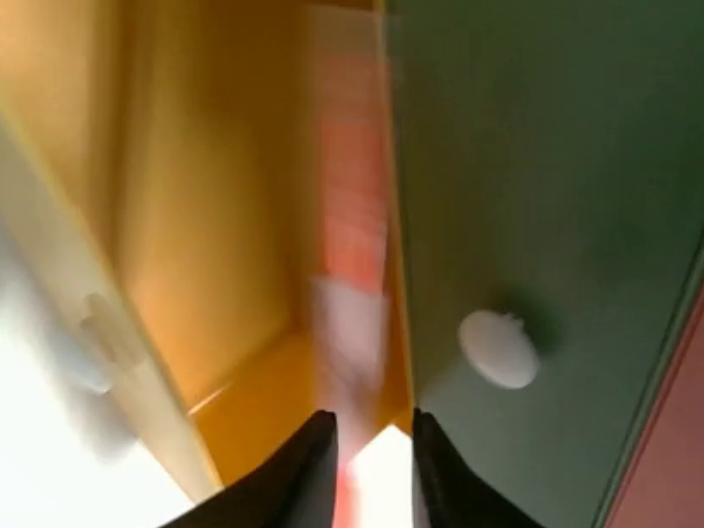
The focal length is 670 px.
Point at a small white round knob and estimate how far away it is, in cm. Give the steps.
Position in the image: (496, 344)
Opposite edges: (480, 311), (517, 388)
Apparent span = √((517 - 480)² + (388 - 311)²) = 85 px
Actual span ≈ 2.1 cm
Depth = focal length × actual span / apparent span = 670 × 2.1 / 85 = 16.6 cm
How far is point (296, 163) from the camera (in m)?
0.226
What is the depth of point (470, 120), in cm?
13.0
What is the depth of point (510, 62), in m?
0.115
